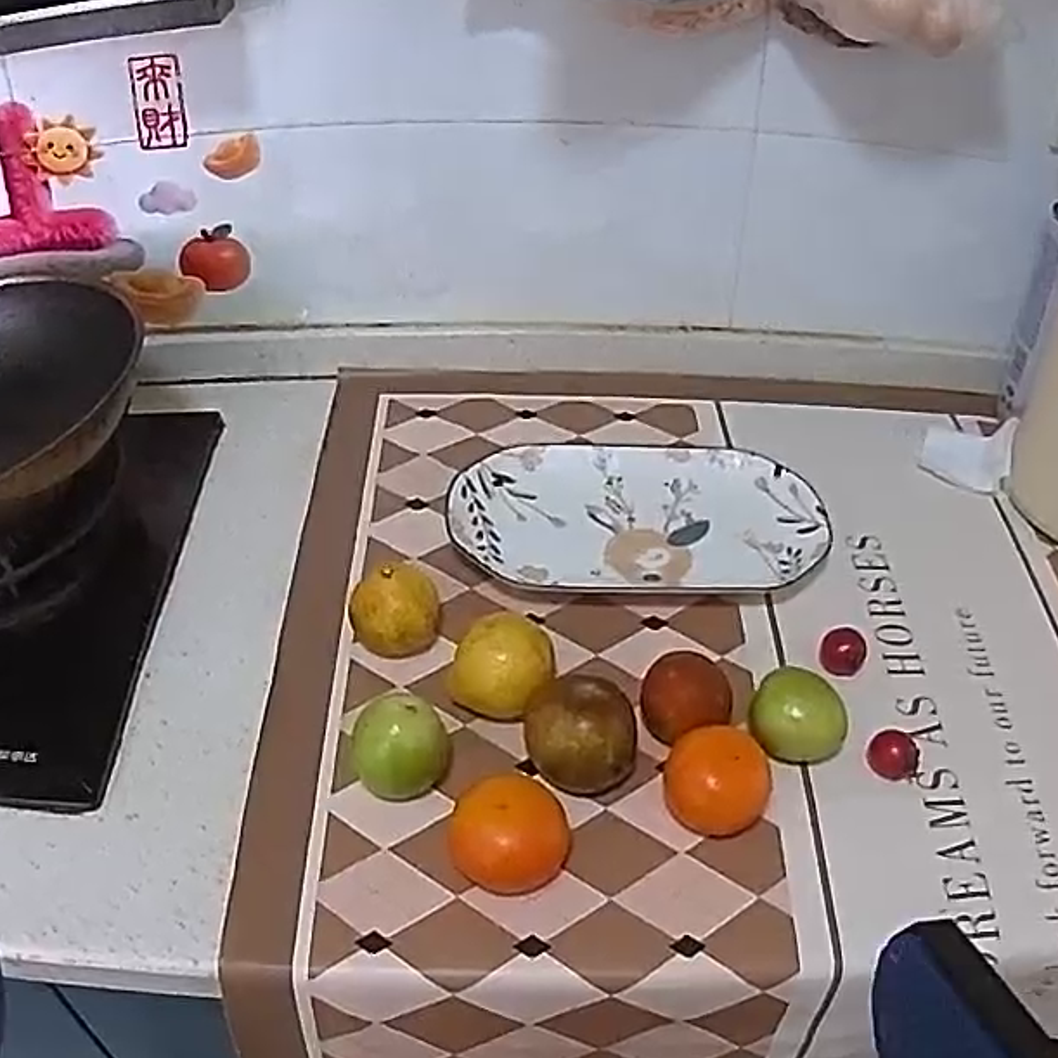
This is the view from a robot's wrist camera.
Operator: Pick the bigger one in real life: the orange located at (508, 835) or the plate located at (700, 523). Return JSON.
Robot: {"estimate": "plate"}
Operator: The green apple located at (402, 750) stays put; if you carried the plate located at (700, 523) there, would you move it right or left across the image? Return JSON.
Robot: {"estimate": "left"}
Operator: For the orange located at (508, 835) to end up at the plate located at (700, 523), does it shift right or left? Return JSON.
Robot: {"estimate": "right"}
Operator: Toward the plate located at (700, 523) in the image: is the green apple moved up or down? Return JSON.
Robot: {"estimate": "up"}
Operator: in the photo, does the plate located at (700, 523) have to go down or up to get to the orange located at (508, 835)? Return JSON.
Robot: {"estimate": "down"}
